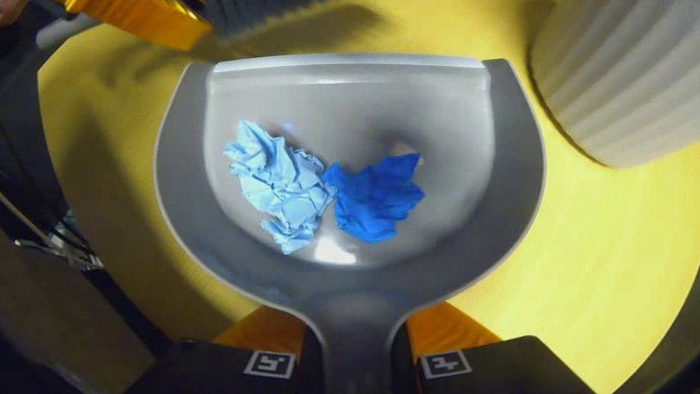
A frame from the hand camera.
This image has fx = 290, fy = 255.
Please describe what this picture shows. A gripper with orange fingers holds a grey dustpan containing two crumpled blue pieces, one light and one dark, above a round yellow surface with a ribbed, pale container to the right.
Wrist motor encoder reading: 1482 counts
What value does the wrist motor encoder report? The wrist motor encoder reports 1482 counts.
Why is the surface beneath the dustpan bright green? The surface beneath the dustpan is yellow, not green.
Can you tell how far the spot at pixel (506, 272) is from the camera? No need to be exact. approx. 0.18 meters
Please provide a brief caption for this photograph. Crumpled blue paper in a dustpan
